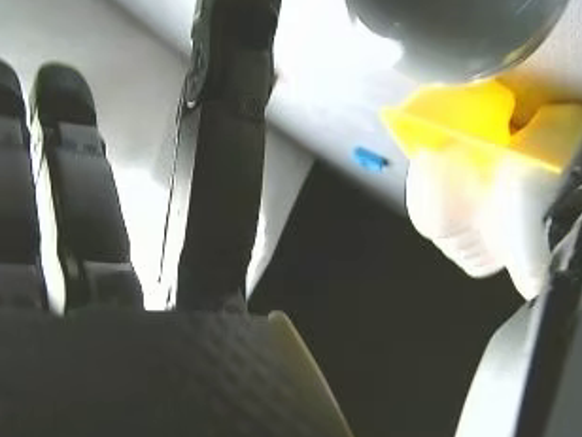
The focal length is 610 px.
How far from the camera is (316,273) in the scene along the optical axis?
0.823m

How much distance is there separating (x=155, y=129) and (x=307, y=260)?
0.358 meters

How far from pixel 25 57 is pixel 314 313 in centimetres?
51.5

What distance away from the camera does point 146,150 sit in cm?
52.4

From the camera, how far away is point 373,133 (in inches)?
17.92

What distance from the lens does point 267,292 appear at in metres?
0.810

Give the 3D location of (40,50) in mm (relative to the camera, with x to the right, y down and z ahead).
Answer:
(-170, -115, 403)

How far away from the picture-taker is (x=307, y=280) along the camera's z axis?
818 millimetres

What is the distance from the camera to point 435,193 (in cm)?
29.6

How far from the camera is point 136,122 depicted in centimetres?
50.5

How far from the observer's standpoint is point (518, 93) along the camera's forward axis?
0.815 ft

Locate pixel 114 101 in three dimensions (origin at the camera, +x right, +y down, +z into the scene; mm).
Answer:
(-140, -93, 477)

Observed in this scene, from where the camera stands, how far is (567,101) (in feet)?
0.778

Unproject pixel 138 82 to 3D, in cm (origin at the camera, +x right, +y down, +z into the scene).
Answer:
(-12.3, -11.0, 48.9)
